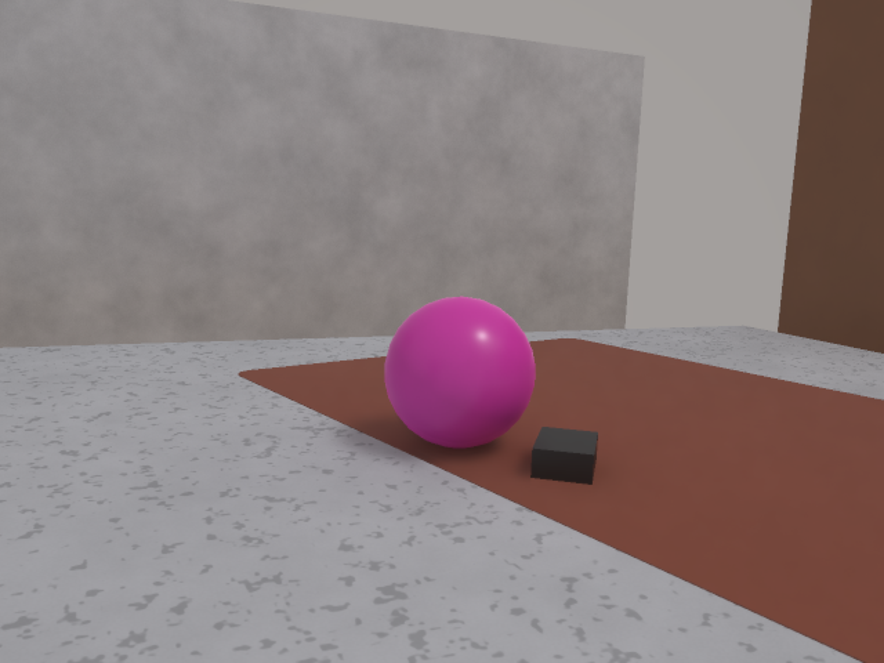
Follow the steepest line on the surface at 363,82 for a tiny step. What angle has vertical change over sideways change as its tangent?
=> 90 deg
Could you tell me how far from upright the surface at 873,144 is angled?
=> 0 deg
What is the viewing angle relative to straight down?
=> 81 deg
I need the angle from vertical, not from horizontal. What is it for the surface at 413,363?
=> 14 deg
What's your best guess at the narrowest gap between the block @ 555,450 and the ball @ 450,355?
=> 1 centimeter
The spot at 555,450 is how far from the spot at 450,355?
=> 6 centimeters
